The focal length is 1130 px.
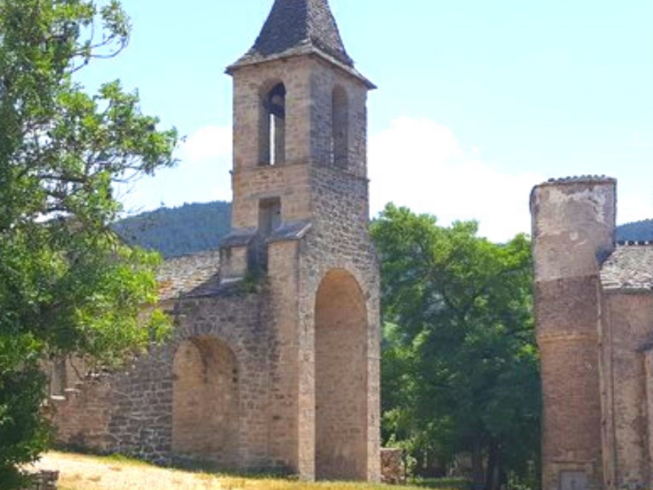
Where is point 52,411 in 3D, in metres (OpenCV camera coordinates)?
(-3.90, 2.37, 16.20)

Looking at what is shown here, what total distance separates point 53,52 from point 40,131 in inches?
46.9

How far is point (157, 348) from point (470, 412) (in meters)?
12.3

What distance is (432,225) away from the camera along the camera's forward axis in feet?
125

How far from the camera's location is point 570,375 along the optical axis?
104 ft

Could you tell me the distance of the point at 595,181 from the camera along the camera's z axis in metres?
32.5

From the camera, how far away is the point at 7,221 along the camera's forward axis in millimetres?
14173

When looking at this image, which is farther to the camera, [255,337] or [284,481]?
[255,337]

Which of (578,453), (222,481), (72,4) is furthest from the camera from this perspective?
(578,453)

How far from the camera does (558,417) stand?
31781 mm

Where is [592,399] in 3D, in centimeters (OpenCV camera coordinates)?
(748, 436, 3145)

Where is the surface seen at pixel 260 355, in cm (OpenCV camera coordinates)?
(-151, 252, 2586)

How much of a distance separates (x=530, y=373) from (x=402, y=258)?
6.02 meters

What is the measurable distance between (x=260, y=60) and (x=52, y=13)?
12568 mm

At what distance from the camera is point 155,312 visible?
16.2 m

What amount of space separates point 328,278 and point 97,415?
6.51m

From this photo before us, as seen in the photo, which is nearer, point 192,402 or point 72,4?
point 72,4

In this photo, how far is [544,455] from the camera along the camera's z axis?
105 ft

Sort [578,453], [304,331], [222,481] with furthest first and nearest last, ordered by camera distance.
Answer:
[578,453] > [304,331] > [222,481]

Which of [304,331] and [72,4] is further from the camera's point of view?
[304,331]

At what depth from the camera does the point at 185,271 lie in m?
29.2

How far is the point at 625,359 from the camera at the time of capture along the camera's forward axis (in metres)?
29.6

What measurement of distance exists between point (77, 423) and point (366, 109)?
10579 mm
